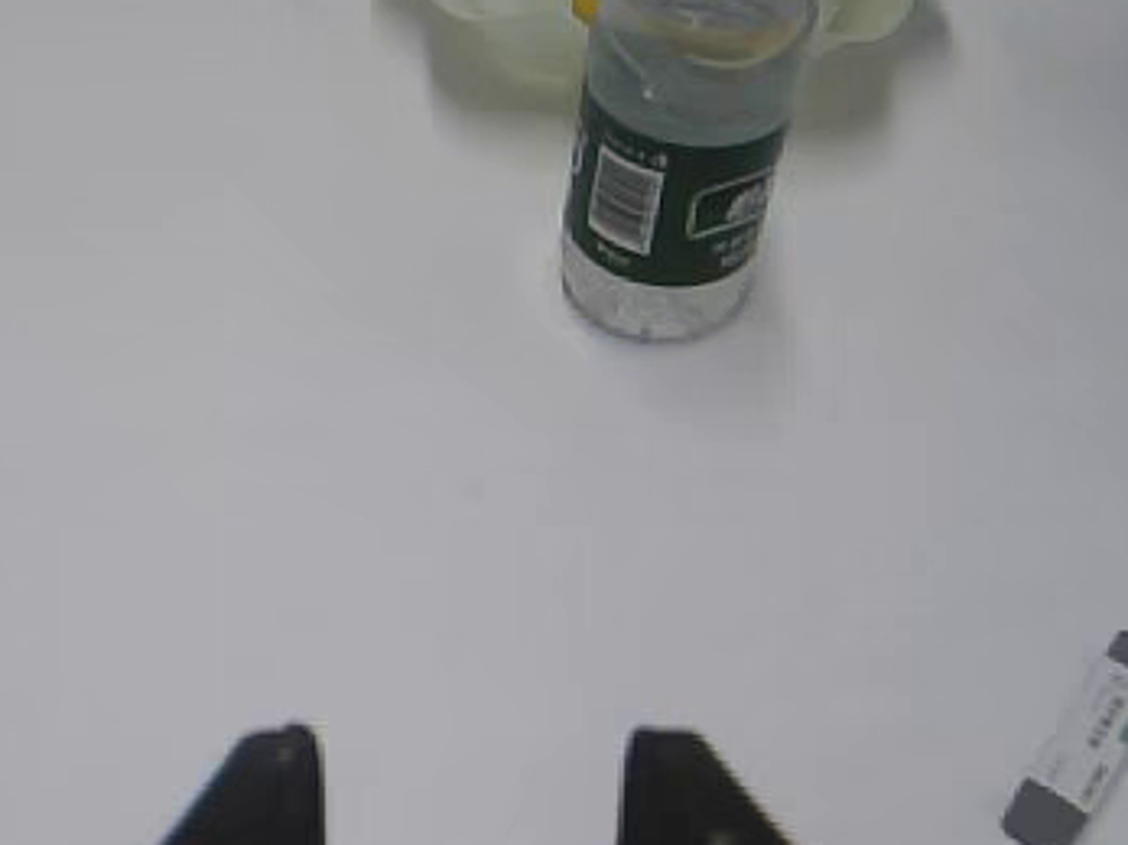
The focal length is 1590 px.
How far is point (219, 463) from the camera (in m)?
0.442
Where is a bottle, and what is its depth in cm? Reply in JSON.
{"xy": [703, 21], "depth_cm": 39.9}
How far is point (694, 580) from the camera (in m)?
0.421
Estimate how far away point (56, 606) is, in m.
0.409
